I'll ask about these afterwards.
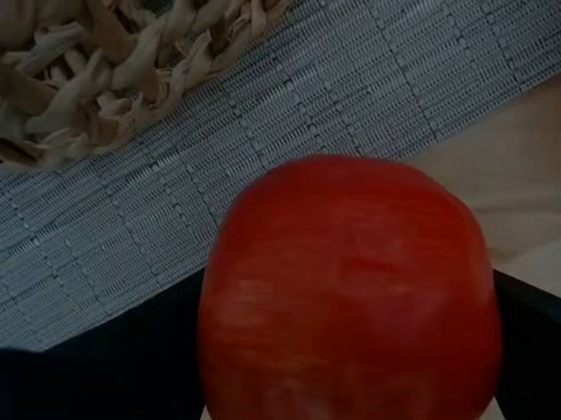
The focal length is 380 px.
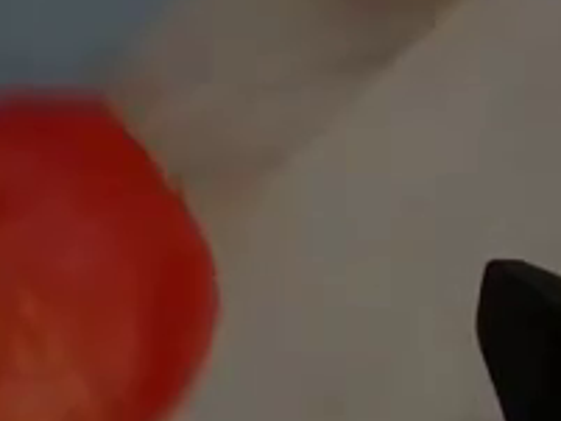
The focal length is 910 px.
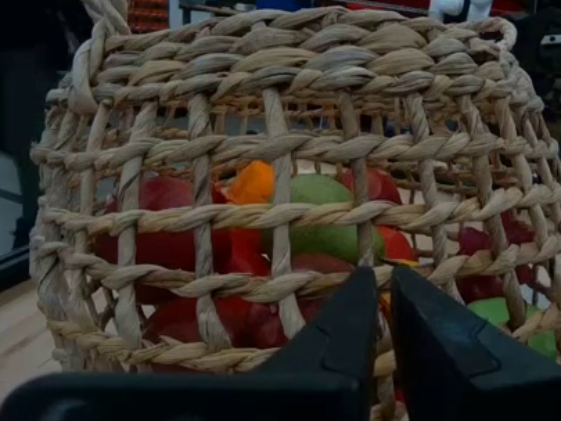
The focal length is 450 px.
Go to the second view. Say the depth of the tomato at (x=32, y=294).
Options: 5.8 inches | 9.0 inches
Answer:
5.8 inches
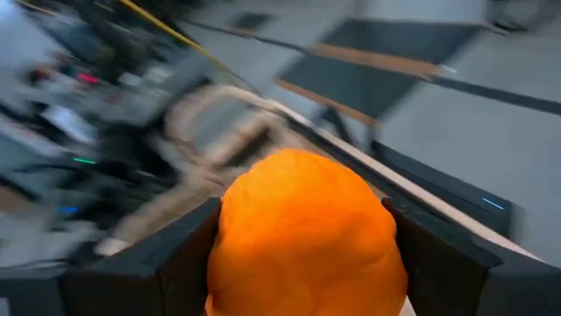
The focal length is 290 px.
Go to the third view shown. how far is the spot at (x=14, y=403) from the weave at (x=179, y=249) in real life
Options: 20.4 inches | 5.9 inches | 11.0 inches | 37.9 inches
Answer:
5.9 inches
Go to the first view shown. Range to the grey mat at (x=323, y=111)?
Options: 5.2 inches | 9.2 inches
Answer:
5.2 inches
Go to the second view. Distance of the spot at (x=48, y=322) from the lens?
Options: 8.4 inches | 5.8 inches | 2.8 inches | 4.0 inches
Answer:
5.8 inches
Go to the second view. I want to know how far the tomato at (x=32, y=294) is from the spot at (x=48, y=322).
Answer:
0.2 inches
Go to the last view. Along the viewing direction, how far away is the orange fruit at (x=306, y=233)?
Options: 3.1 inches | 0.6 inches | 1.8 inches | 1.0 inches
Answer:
3.1 inches
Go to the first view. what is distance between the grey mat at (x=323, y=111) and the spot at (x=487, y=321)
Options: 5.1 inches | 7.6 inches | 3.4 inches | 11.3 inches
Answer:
3.4 inches
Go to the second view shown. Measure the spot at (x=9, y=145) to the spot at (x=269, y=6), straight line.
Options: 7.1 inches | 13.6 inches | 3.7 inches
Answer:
3.7 inches
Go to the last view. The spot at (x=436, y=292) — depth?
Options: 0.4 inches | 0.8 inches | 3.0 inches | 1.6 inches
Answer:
3.0 inches
